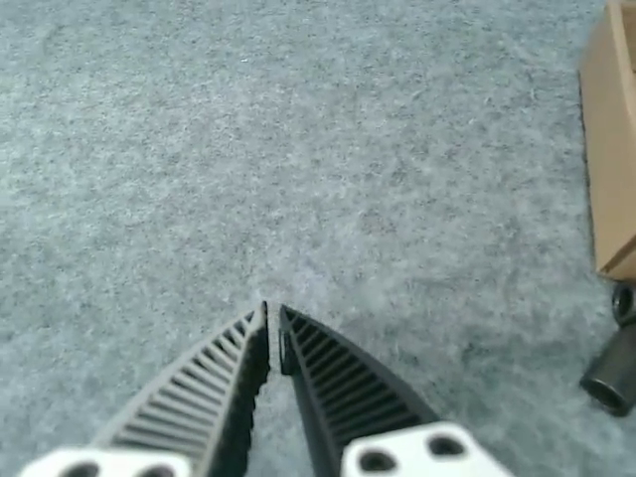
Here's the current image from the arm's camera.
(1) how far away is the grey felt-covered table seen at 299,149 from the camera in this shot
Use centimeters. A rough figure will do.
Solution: About 22 cm
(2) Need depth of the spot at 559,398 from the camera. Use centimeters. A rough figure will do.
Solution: About 16 cm
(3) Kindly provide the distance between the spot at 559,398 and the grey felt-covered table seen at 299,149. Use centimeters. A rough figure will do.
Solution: About 15 cm
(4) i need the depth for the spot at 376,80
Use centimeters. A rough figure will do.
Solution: About 24 cm
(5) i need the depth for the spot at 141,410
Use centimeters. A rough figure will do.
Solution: About 9 cm
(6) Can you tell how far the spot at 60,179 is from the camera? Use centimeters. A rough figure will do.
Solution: About 22 cm
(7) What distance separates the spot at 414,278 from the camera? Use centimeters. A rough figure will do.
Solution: About 19 cm
